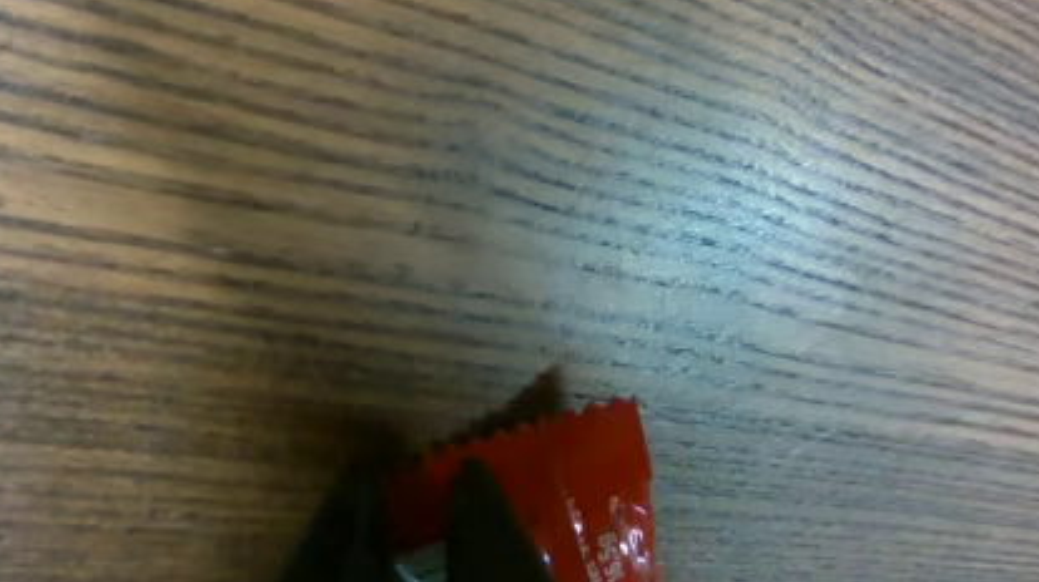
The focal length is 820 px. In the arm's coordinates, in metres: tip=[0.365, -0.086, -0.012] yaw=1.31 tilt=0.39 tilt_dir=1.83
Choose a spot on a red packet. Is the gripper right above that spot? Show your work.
Red packet: at (573, 465)
Spot straight below the gripper: (408, 502)
Gap right in the picture ~ 0.020 m
Gap up in the picture ~ 0.002 m
Picture right, in the arm's axes = (cos(yaw), sin(yaw)) = (cos(1.31), sin(1.31)) = (0.258, 0.966)
Picture up, in the arm's axes = (-sin(yaw), cos(yaw)) = (-0.966, 0.258)
Move = gap right * picture right + gap up * picture up = 0.020 * (0.258, 0.966) + 0.002 * (-0.966, 0.258) = (0.003, 0.020) m
Goal = tip + move = (0.365, -0.086) + (0.003, 0.020) = (0.368, -0.066) m
Distance to move = sqrt(0.003**2 + 0.020**2) = 0.02022 m
Lined up (within 0.02 m)? 0.02022 >= 0.02, so no
